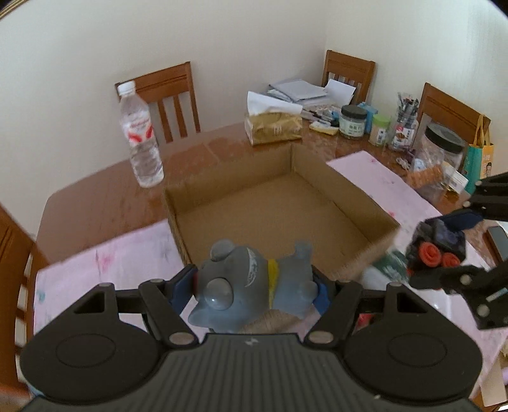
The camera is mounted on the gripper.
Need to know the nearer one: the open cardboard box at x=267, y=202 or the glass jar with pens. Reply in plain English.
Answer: The open cardboard box is nearer.
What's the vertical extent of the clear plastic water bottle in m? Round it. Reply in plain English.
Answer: I'd say 0.21 meters.
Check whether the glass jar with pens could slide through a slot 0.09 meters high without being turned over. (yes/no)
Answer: No.
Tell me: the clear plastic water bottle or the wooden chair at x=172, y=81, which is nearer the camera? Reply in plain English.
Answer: That would be the clear plastic water bottle.
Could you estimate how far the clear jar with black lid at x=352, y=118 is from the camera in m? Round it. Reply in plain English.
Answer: 0.53 meters, roughly.
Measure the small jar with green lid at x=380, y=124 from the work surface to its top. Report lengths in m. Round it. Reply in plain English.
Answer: I'd say 0.08 meters.
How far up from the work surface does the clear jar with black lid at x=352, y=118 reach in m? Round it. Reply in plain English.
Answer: It's 0.08 meters tall.
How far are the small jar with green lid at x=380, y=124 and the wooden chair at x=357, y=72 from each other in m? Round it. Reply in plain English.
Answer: About 0.90 meters apart.
